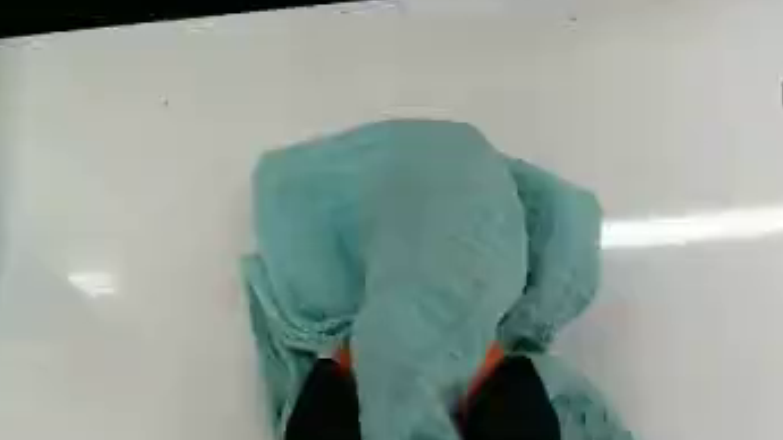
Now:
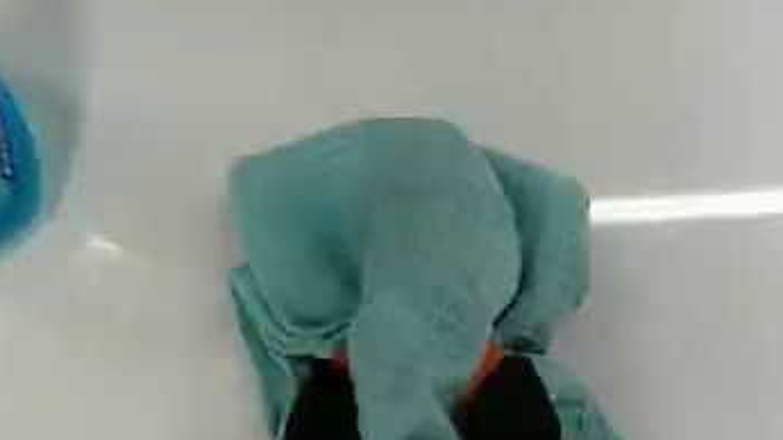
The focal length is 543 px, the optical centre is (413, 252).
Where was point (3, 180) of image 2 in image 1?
out of view
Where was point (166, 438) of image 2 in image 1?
out of view
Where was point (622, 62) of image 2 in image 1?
[572, 171]
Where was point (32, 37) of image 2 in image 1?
out of view
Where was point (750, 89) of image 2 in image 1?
[706, 197]
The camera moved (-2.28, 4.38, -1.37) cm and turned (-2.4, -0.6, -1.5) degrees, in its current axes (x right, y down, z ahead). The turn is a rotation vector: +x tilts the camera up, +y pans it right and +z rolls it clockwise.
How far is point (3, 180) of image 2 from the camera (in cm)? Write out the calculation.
In image 1: out of view, so can't triangulate
Depth ~ 20.4 cm
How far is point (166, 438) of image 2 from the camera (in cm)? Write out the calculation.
In image 1: out of view, so can't triangulate
Depth ~ 20.1 cm
